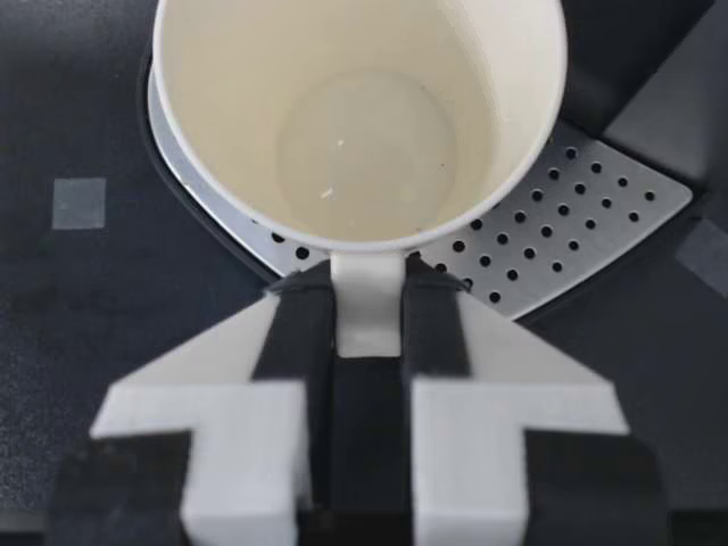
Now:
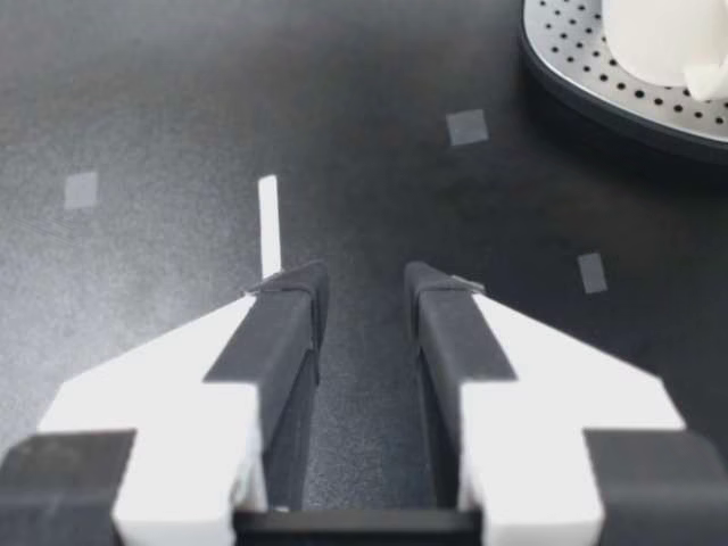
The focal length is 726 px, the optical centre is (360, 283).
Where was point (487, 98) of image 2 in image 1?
[116, 162]
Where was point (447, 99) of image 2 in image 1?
[60, 153]
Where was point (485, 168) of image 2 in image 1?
[88, 274]
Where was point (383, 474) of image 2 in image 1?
out of view
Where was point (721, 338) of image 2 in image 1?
out of view
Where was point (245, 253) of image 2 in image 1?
out of view
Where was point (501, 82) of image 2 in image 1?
[140, 140]
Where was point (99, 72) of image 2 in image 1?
out of view
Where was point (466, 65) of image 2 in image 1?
[99, 103]
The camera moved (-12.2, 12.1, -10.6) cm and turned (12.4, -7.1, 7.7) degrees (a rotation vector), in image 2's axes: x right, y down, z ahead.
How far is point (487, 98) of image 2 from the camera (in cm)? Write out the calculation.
Same point in image 1: (116, 162)
Lens distortion: small
With the camera's turn undone = (116, 162) rotated by (-12.4, 7.1, -7.7) degrees = (211, 348)
Disparity in x = 211 − 487 = -276 px
Pixels from centre = 211 − 360 = -149 px
Depth = (focal length × move right − pixels from centre × move ahead) / disparity = (726 × (-12.2) − (-149) × (-10.6)) / (-276) = (-8857.2 − 1579.4) / (-276) = -10436.6 / (-276) = 37.8 cm
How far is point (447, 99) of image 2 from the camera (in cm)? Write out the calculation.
Same point in image 1: (60, 153)
Lens distortion: small
With the camera's turn undone = (60, 153) rotated by (-12.4, 7.1, -7.7) degrees = (159, 347)
Disparity in x = 159 − 447 = -288 px
Pixels from centre = 159 − 360 = -201 px
Depth = (focal length × move right − pixels from centre × move ahead) / disparity = (726 × (-12.2) − (-201) × (-10.6)) / (-288) = (-8857.2 − 2130.6) / (-288) = -10987.8 / (-288) = 38.2 cm
